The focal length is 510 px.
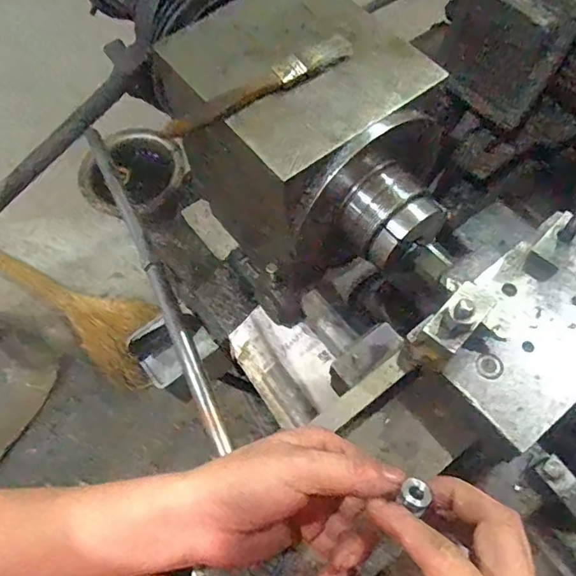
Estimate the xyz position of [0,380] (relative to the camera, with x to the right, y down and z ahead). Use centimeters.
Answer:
(-76.3, 24.4, 134.7)

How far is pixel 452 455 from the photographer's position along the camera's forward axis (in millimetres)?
389

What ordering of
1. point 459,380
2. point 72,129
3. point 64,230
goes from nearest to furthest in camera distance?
point 459,380 < point 72,129 < point 64,230

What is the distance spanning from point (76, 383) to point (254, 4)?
118.5 cm

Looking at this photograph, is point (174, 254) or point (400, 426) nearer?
point (400, 426)

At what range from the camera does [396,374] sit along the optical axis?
40.0 cm

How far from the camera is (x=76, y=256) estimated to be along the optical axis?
162.8 cm

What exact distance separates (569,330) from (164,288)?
34.4 cm

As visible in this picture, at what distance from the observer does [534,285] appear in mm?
403

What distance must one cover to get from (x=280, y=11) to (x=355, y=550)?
394 mm

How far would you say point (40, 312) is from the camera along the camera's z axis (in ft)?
4.95

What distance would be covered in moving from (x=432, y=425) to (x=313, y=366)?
0.18 m

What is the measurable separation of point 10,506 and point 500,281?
37.4 cm

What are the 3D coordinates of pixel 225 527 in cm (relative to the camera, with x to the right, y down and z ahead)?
(-3.3, 12.4, 26.4)

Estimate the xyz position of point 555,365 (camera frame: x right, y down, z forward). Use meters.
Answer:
(0.198, 0.057, 0.375)

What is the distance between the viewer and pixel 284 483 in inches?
10.19

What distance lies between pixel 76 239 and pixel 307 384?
4.036ft

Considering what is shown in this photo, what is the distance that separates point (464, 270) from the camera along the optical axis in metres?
0.47

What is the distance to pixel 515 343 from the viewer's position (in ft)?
1.26

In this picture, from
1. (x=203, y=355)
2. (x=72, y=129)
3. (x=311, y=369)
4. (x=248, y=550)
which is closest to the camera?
(x=248, y=550)

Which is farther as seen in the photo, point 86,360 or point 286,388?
point 86,360

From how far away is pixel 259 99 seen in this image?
0.37 m
